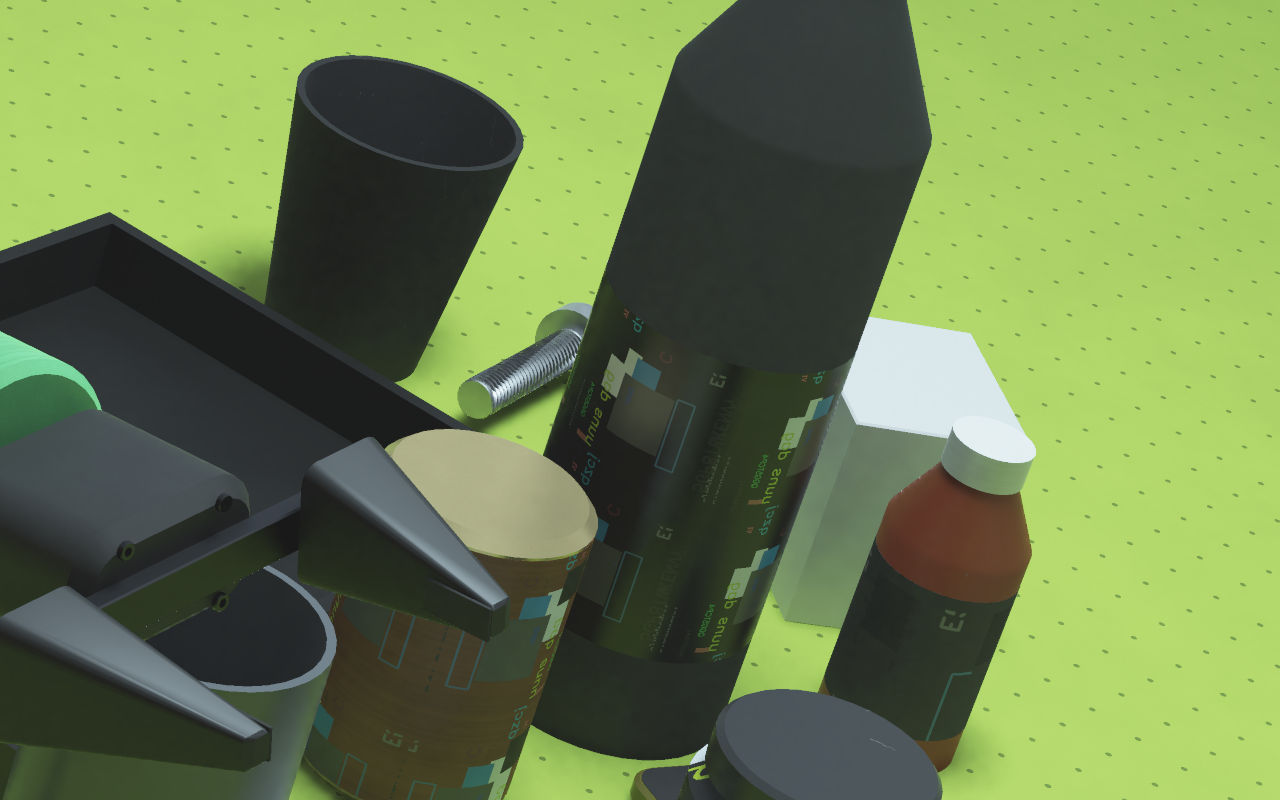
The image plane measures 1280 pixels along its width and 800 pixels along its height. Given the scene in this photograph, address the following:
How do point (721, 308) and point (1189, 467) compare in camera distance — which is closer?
point (721, 308)

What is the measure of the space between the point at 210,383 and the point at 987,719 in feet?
1.015

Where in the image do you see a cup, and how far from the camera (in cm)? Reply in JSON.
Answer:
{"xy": [383, 203], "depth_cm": 181.7}

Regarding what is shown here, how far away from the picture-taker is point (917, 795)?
146.7cm

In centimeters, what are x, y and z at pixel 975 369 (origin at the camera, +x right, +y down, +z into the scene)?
(12.4, -1.1, 183.2)

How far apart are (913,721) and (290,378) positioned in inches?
10.75

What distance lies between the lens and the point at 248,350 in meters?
1.832

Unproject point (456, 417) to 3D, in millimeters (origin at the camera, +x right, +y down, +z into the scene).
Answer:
(-69, 7, 1865)

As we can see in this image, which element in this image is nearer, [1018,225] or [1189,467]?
[1189,467]

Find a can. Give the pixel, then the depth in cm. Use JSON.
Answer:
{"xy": [444, 681], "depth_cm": 158.4}

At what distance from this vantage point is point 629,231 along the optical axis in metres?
1.630

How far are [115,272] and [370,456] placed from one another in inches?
24.92

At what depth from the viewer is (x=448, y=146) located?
1886 mm

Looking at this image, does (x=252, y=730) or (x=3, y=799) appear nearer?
(x=252, y=730)

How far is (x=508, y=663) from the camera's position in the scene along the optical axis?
1588 mm

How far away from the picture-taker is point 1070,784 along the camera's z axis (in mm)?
1763

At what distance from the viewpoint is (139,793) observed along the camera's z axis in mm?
1446

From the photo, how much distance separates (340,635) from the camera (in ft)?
5.250

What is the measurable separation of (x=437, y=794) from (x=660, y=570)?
111 mm
